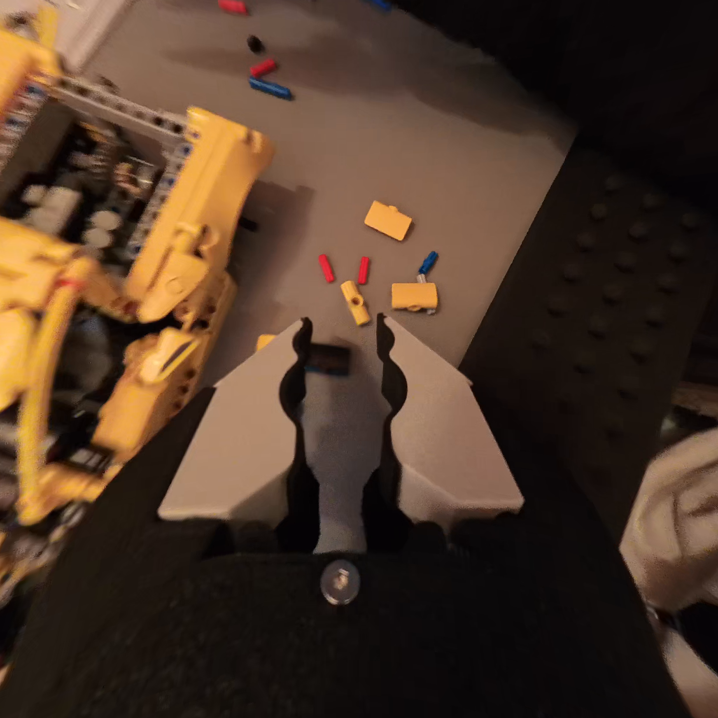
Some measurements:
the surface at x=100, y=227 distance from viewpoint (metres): 0.128
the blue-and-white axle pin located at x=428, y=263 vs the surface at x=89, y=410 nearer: surface at x=89, y=410
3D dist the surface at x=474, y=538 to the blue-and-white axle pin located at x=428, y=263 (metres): 0.153
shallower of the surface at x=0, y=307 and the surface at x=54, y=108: surface at x=0, y=307
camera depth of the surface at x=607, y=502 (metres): 0.161
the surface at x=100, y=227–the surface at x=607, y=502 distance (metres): 0.252
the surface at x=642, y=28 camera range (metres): 0.143
